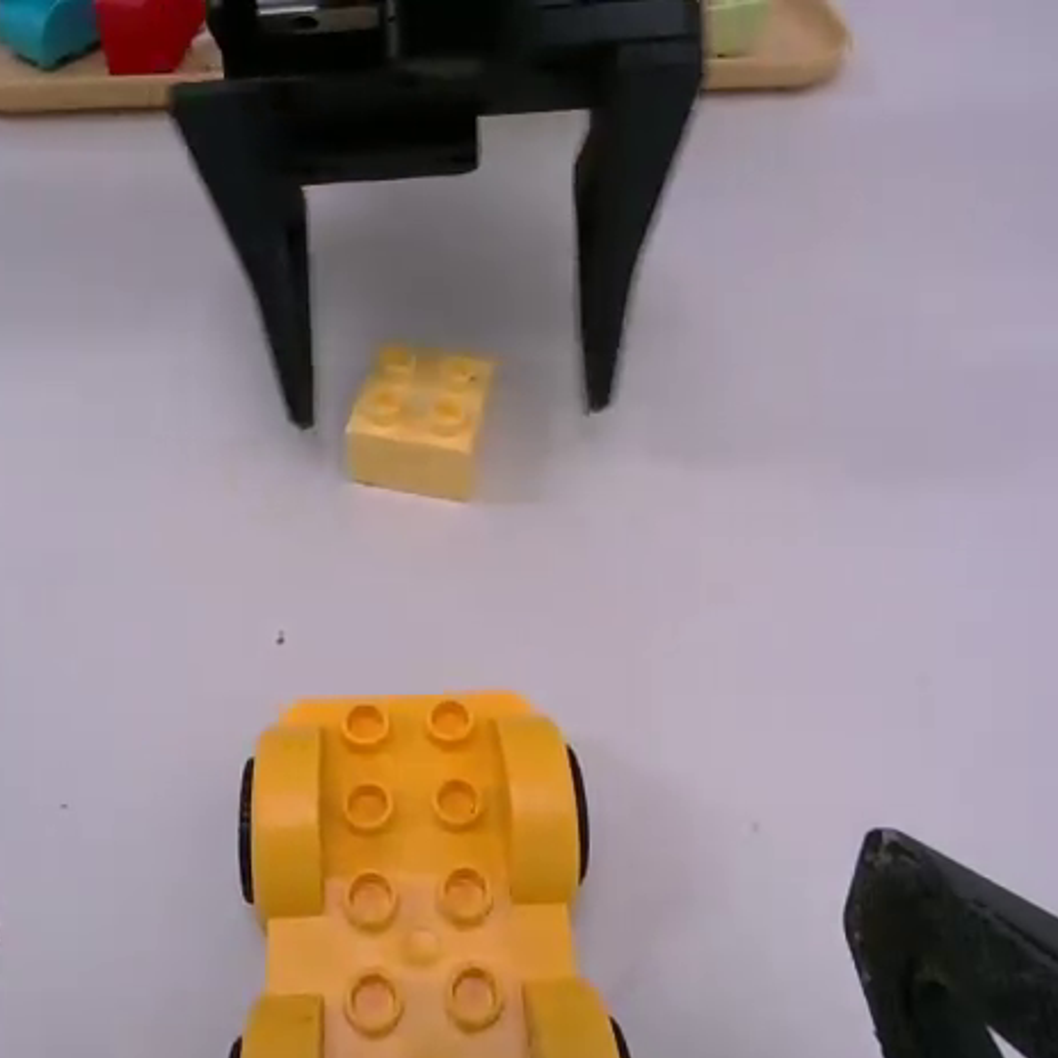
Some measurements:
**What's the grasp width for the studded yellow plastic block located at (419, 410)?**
~1.3 inches

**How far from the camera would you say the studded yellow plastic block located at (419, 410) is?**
~9.0 inches

